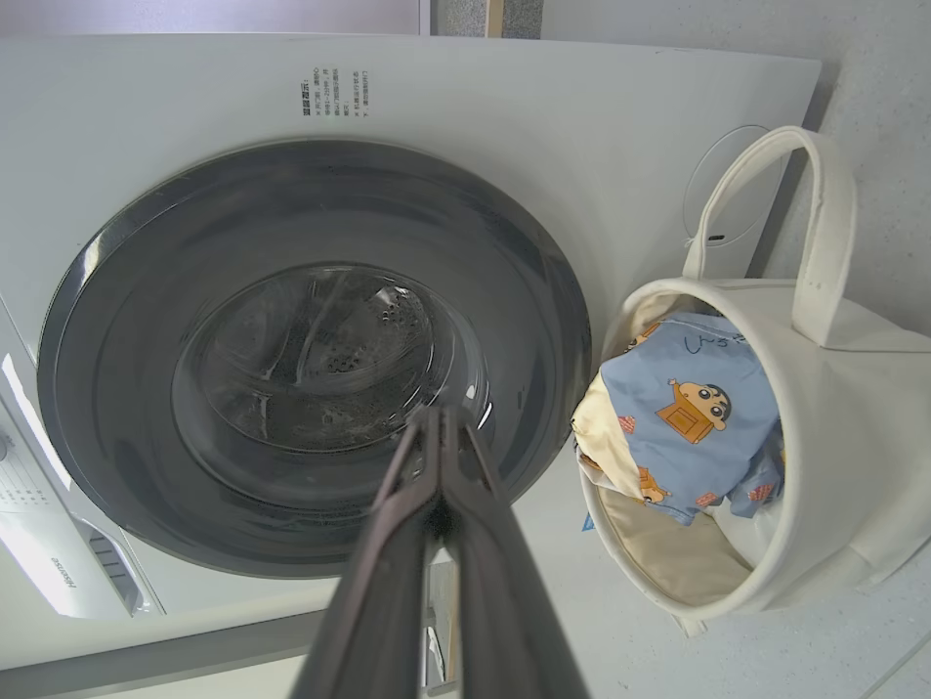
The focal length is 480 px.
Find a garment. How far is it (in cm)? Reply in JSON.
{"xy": [686, 384], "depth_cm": 39.0}
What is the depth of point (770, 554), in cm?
31.5
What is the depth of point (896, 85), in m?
0.378
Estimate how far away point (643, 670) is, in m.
0.850
